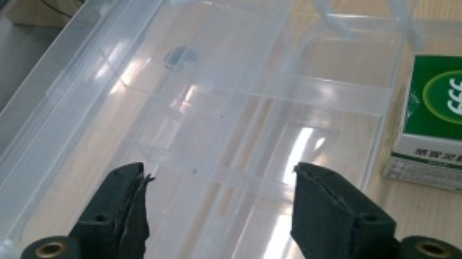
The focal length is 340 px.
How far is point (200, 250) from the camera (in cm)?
34.9
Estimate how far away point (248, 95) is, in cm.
42.1
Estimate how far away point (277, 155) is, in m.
0.374
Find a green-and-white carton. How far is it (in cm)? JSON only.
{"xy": [453, 153], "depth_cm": 26.2}
